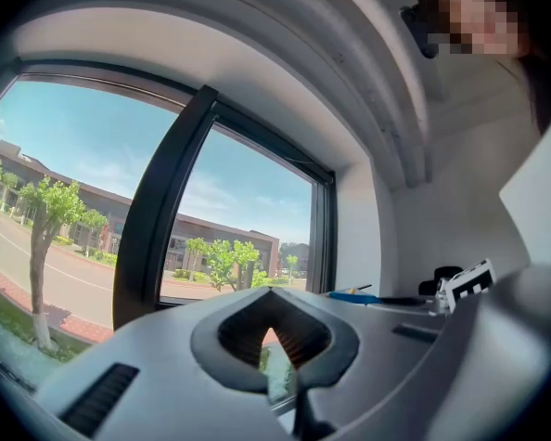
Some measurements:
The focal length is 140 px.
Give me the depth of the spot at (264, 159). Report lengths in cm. 65.3cm
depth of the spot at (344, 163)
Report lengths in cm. 83.5cm
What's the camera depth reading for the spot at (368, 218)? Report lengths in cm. 69.0cm
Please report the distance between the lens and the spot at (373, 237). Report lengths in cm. 64.8cm
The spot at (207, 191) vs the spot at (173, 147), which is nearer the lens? the spot at (173, 147)
